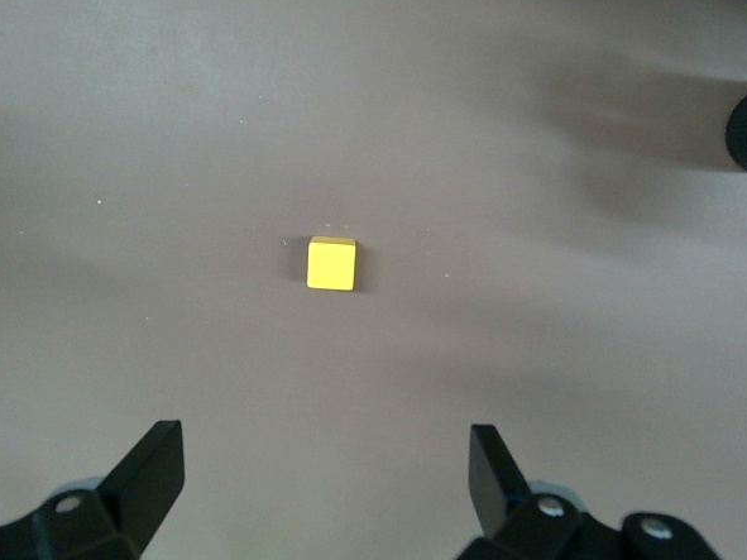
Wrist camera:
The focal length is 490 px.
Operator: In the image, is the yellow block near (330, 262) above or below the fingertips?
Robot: In the image, the yellow block near (330, 262) is above the fingertips.
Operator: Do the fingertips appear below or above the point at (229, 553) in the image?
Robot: In the image, the fingertips are above the point at (229, 553).
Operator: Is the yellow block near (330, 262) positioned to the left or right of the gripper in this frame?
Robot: My answer: left.
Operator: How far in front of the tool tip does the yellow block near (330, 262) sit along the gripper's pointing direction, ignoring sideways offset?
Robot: About 0.361m along the axis.
